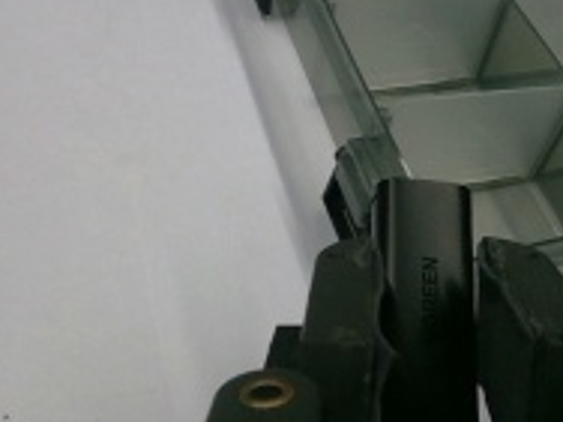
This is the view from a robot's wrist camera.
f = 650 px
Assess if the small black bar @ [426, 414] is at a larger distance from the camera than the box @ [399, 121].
no
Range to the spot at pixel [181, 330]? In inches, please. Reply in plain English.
The camera sees the spot at pixel [181, 330] at a depth of 7.0 inches.
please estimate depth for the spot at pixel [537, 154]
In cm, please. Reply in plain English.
From the viewpoint of this photo, the spot at pixel [537, 154] is 20.3 centimetres away.
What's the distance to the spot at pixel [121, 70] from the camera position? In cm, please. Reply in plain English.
Measured from the camera, the spot at pixel [121, 70] is 23.7 centimetres away.
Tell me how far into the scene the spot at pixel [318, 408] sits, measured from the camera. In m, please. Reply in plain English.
From the lens, the spot at pixel [318, 408] is about 0.065 metres away.
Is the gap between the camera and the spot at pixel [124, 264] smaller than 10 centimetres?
no
